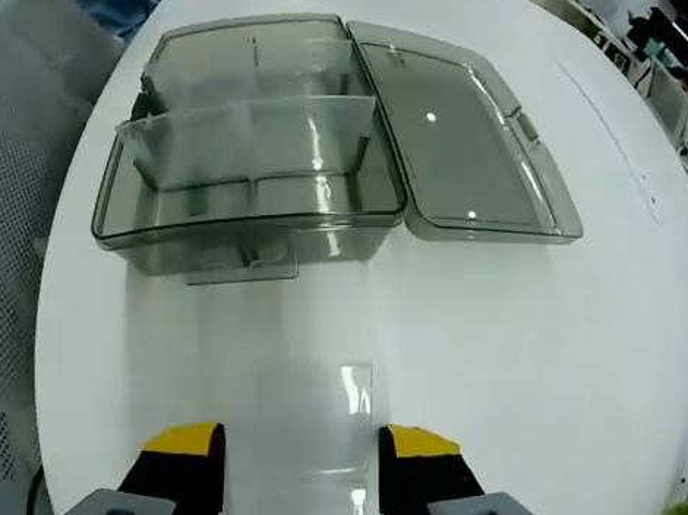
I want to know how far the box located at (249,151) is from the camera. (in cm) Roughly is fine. I'd say 14 cm.
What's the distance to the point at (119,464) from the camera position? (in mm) That's 90 mm.
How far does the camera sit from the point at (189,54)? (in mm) It's about 156 mm away.
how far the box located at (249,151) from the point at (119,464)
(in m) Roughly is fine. It's about 0.16 m.
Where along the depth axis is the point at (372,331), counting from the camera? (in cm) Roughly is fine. About 13 cm from the camera.
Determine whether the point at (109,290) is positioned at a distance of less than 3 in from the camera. No.
